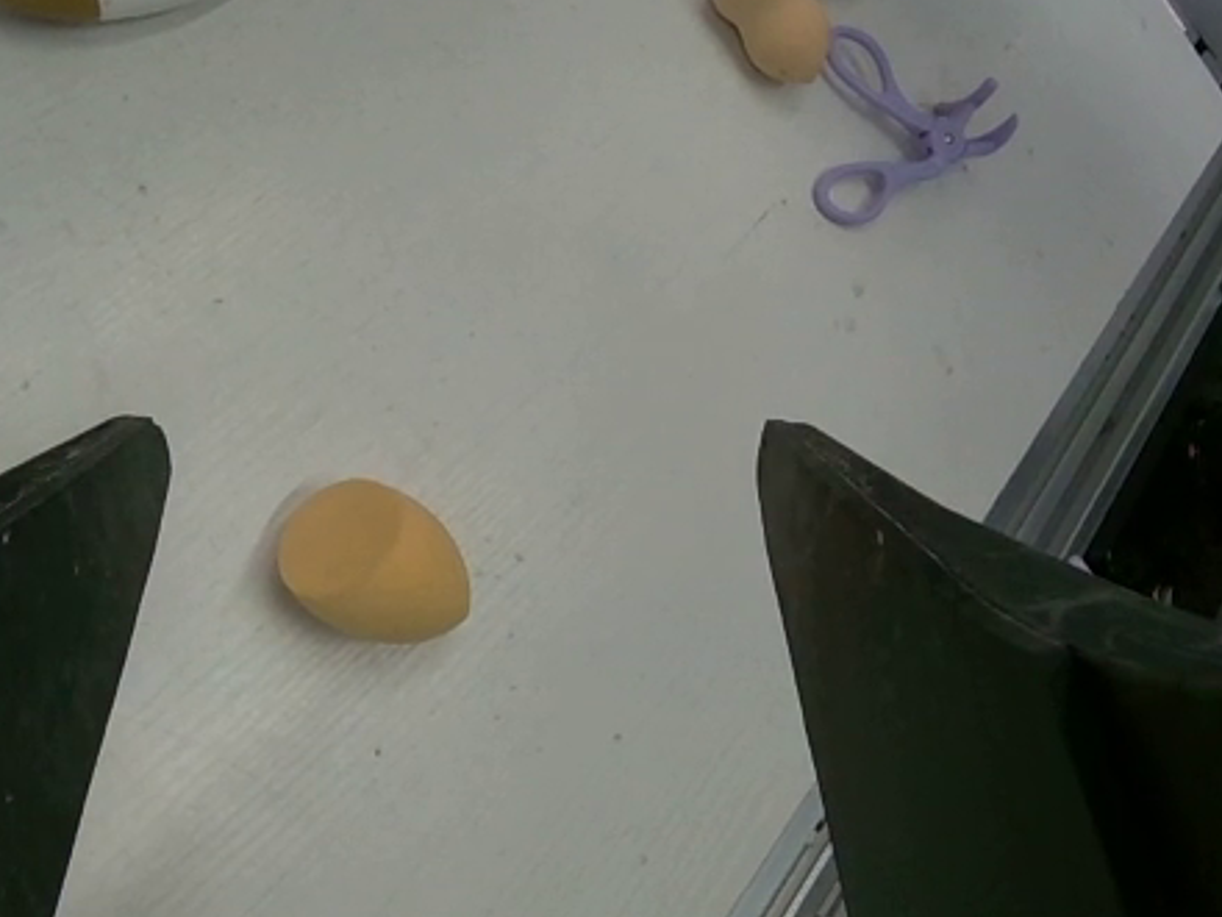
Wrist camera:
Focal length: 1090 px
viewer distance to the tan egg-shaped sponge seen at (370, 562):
11.1 inches
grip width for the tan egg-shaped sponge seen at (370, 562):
2.0 inches
